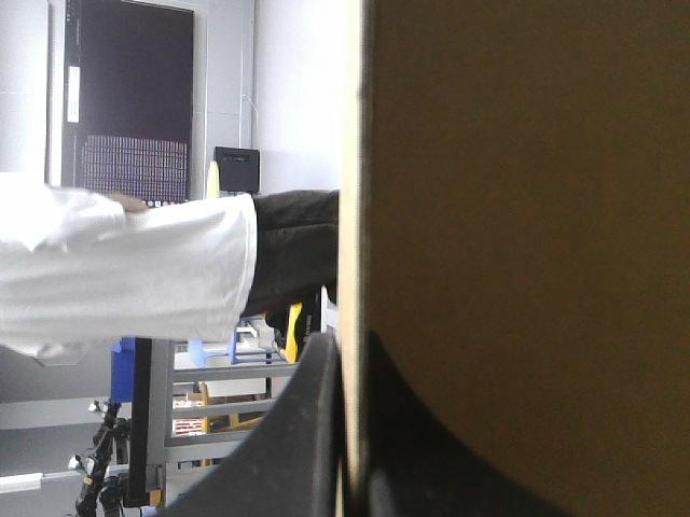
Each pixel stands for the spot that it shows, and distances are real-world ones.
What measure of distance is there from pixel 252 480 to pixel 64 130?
5.16 metres

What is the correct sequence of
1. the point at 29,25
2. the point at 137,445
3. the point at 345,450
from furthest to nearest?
the point at 29,25 > the point at 137,445 > the point at 345,450

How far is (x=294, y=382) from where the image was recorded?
0.09m

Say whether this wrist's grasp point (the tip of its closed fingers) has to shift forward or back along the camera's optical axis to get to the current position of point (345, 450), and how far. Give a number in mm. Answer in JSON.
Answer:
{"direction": "back", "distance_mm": 29}

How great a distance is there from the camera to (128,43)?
473.5 cm

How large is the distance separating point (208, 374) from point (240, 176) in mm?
2744

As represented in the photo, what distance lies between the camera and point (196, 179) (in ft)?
16.30

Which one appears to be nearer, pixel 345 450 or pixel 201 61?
pixel 345 450

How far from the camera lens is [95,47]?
4.64 metres

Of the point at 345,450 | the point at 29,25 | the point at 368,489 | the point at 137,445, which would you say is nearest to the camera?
the point at 368,489

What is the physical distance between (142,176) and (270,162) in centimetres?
115.2

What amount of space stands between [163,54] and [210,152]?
95.0 centimetres

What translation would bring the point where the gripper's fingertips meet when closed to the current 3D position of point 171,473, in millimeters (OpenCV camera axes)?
(-589, 810, 1753)

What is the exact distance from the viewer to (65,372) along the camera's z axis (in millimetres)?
4697

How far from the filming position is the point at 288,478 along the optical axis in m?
0.07

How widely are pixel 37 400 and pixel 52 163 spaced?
2.04 m

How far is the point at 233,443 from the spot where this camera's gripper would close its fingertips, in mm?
1847

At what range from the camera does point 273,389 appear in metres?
3.66

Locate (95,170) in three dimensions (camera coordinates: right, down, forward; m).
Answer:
(-2.130, -0.534, 4.666)

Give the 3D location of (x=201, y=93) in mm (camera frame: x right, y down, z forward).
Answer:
(-1298, -1295, 4977)

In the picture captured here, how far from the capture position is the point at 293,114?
4.09 m

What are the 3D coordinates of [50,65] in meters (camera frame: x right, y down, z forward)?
(-2.453, -1.413, 4.549)

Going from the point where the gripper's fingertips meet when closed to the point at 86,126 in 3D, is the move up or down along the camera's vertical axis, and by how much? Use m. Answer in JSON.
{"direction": "up", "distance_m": 0.941}

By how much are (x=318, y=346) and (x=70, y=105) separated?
5149 mm

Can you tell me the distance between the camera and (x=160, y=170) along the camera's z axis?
483.8cm

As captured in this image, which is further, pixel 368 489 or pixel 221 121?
pixel 221 121
